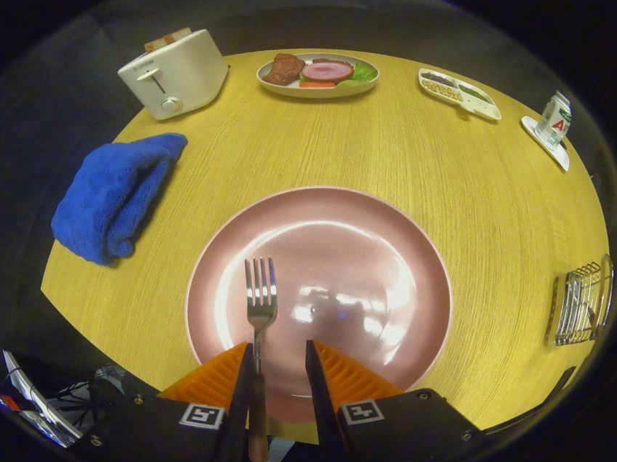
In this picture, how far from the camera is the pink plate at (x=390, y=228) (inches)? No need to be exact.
roughly 7 in
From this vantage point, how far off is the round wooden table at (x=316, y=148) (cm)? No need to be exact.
roughly 24 cm
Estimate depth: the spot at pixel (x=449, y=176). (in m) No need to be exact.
roughly 0.21 m
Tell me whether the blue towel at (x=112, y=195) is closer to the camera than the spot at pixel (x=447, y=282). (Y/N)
N
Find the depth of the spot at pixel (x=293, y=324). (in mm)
roughly 155 mm
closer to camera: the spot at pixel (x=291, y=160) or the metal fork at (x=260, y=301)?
the metal fork at (x=260, y=301)
